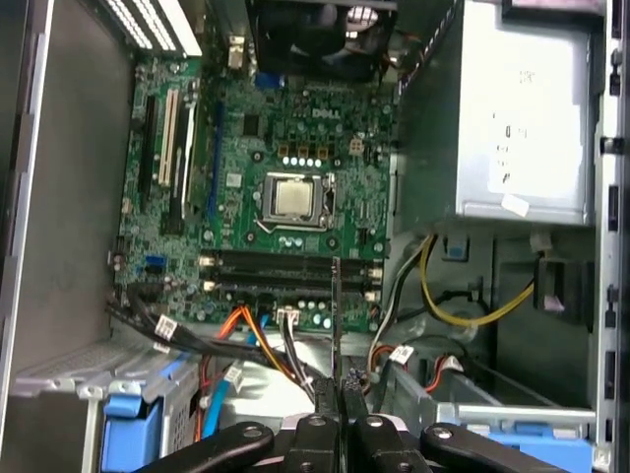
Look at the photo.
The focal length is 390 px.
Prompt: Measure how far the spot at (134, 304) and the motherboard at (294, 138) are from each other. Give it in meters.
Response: Somewhere around 0.200 m.

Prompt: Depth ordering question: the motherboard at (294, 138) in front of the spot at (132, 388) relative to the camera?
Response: no

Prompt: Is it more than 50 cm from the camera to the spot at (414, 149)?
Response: no

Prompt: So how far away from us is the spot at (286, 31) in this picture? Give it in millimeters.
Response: 274 mm.

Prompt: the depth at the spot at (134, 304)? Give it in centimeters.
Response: 29.3 cm from the camera.

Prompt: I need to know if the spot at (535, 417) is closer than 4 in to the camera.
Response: no

